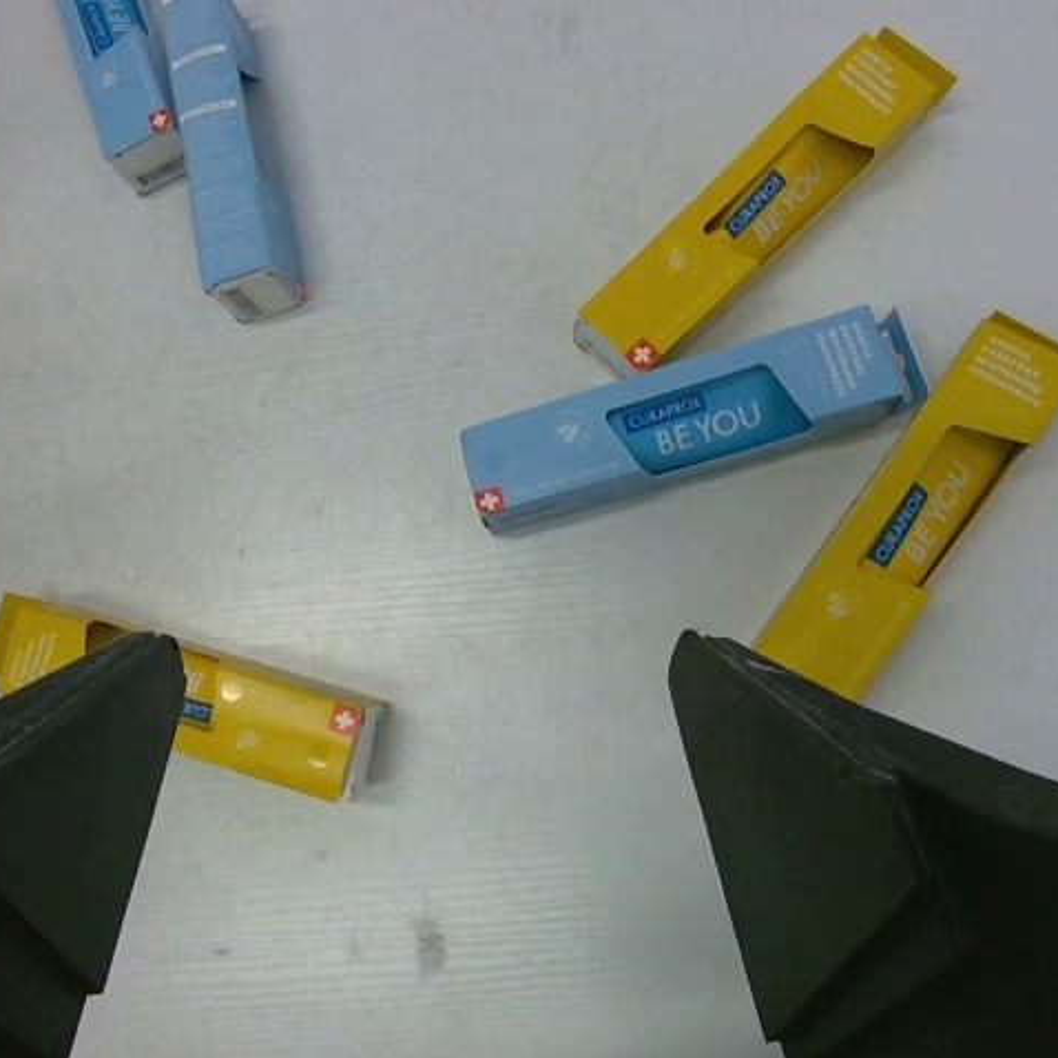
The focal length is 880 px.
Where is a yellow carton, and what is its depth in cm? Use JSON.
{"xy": [882, 87], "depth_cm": 32.8}
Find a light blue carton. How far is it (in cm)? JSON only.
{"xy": [113, 45], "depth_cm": 41.2}
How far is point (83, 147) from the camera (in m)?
0.446
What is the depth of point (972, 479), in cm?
30.9
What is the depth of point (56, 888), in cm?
10.5
